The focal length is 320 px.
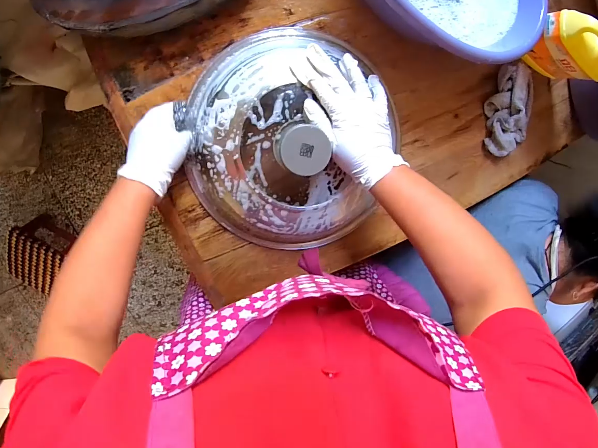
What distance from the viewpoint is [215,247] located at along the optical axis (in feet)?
1.622

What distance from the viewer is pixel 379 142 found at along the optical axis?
1.178ft

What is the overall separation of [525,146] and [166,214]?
0.691 metres

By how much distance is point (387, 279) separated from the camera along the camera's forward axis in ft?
2.115

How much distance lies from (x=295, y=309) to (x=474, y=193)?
1.519ft

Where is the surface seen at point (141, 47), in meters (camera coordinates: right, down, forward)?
(-0.223, -0.258, 0.371)

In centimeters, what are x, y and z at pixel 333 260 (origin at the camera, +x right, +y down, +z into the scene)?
(5.9, 6.1, 53.2)

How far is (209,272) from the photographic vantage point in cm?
51.0

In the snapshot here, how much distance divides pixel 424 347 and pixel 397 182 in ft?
0.683

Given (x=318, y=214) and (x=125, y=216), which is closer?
(x=125, y=216)

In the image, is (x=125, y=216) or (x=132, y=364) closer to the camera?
(x=132, y=364)

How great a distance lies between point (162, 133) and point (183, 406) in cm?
30.6

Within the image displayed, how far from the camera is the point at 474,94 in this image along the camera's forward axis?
1.535 ft

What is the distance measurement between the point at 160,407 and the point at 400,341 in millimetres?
148

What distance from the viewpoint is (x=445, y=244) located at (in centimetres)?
29.3

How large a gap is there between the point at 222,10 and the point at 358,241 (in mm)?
420

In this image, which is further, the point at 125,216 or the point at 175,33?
the point at 175,33

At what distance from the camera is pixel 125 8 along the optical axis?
292 mm

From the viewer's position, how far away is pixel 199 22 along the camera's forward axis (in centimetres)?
37.6

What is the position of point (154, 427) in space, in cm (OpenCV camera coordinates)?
(-7.2, 11.1, 13.3)

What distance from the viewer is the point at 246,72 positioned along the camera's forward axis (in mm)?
361

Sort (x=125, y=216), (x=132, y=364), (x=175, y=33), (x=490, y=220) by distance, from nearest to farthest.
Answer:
(x=132, y=364) → (x=125, y=216) → (x=175, y=33) → (x=490, y=220)

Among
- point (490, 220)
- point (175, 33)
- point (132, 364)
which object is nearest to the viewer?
point (132, 364)
